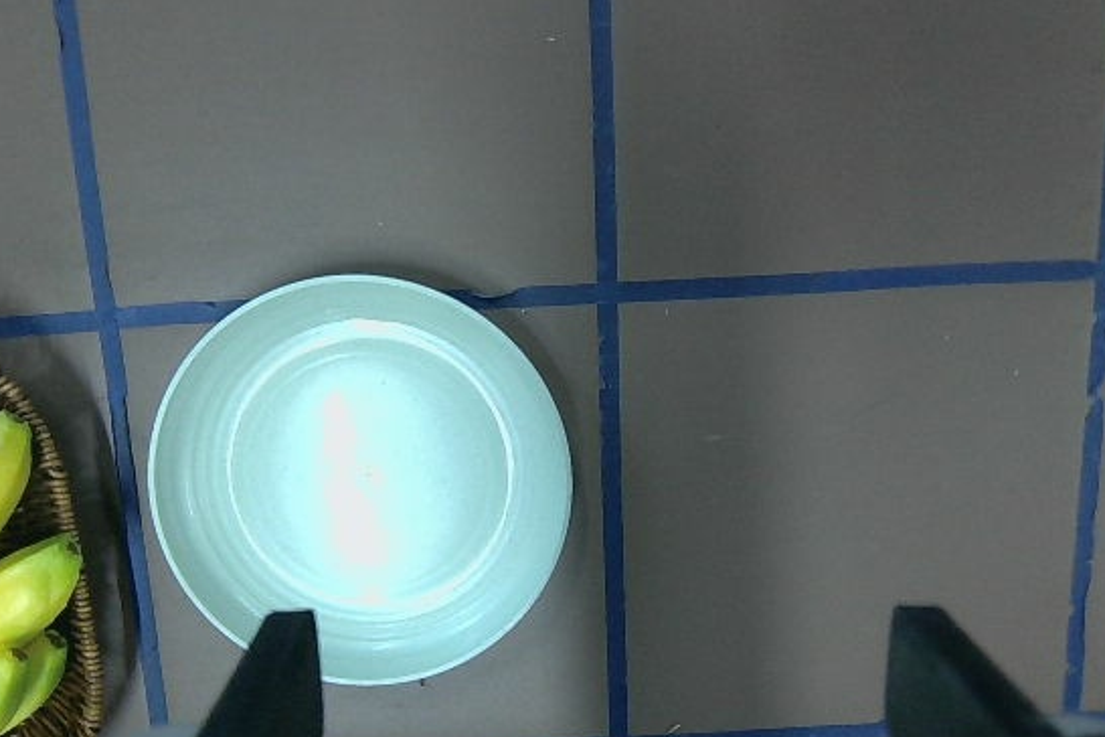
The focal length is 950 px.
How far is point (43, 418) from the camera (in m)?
0.456
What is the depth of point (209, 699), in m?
0.488
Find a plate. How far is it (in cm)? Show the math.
Pixel: (363, 466)
Edge pixels: (165, 399), (558, 556)
Apparent span = sqrt((558 - 165)^2 + (556 - 399)^2) = 423 px
True span: about 19.5 cm
Depth = focal length * true span / apparent span = 950 * 19.5 / 423 = 43.8 cm
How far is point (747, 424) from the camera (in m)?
0.463
